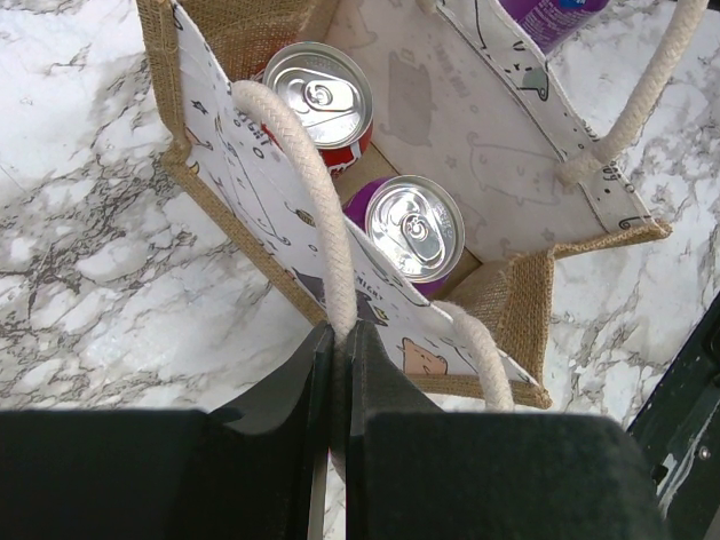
Where along the depth axis is the purple can located at (416,228), counting from the camera?
(A) 41.1 centimetres
(B) 21.8 centimetres
=> (B) 21.8 centimetres
For this image, is the camera closer to the red can located at (322,94) or not, when compared with the surface at (133,191)?
(A) Yes
(B) No
=> (A) Yes
Which is further into the scene, the surface at (642,438) or the surface at (190,84)?
(A) the surface at (642,438)
(B) the surface at (190,84)
=> (A) the surface at (642,438)
